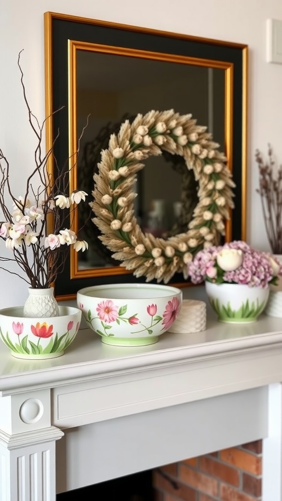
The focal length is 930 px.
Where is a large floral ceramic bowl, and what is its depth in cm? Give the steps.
Pixel: (129, 311)
Edges: (82, 311), (178, 311)
Apparent size = 178 − 82 = 96 px
Physical size ≈ 23.4 cm
Distance = focal length × physical size ÷ apparent size = 930 × 23.4 ÷ 96 = 226.7 cm
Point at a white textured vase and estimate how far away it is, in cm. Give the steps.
Pixel: (40, 304)
Edges: (23, 306), (56, 301)
Apparent size = √((56 − 23)² + (306 − 301)²) = 33 px
Physical size ≈ 7.8 cm
Distance = focal length × physical size ÷ apparent size = 930 × 7.8 ÷ 33 = 219.8 cm
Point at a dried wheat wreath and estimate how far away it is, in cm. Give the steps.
Pixel: (123, 193)
Edges: (147, 281), (172, 109)
Apparent size = √((172 − 147)² + (281 − 109)²) = 174 px
Physical size ≈ 48.1 cm
Distance = focal length × physical size ÷ apparent size = 930 × 48.1 ÷ 174 = 257.1 cm
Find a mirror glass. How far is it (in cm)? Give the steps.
Pixel: (131, 90)
Edges: (135, 280), (141, 28)
Apparent size = √((141 − 135)² + (280 − 28)²) = 252 px
Physical size ≈ 69.3 cm
Distance = focal length × physical size ÷ apparent size = 930 × 69.3 ÷ 252 = 255.8 cm
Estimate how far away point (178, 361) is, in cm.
229.6
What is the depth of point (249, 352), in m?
2.451
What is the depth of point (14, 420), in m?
2.089
